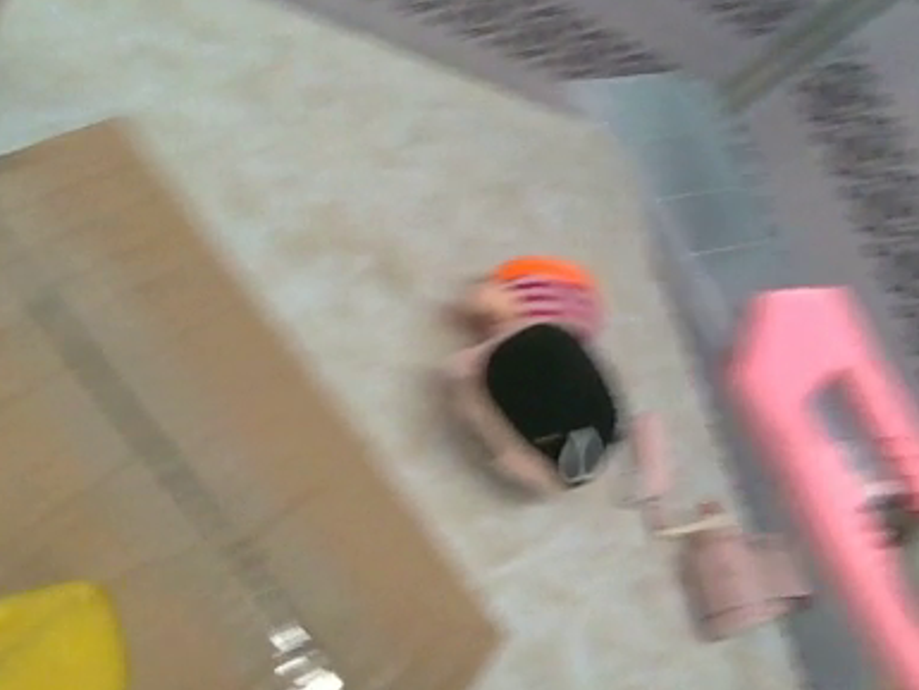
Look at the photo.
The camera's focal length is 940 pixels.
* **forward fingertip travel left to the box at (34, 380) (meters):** 0.157
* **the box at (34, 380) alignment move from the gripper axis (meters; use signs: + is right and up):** (-0.142, -0.067)
